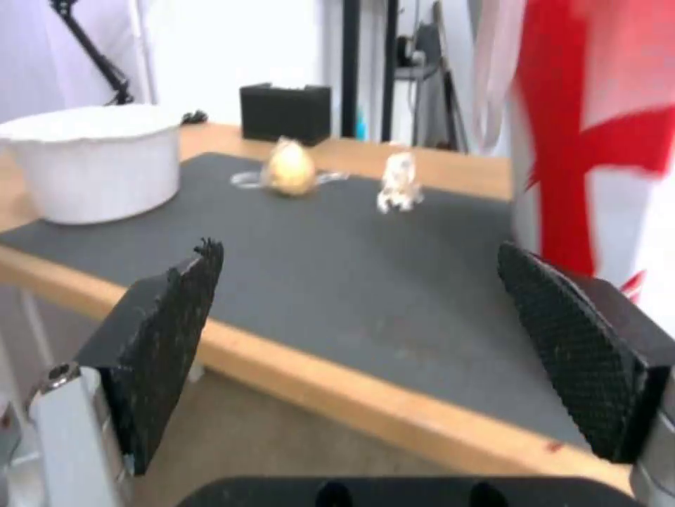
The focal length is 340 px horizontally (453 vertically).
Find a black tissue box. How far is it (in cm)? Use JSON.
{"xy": [292, 113], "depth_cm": 80.7}
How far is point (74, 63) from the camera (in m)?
1.147
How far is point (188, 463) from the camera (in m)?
1.124
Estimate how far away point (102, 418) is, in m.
0.069
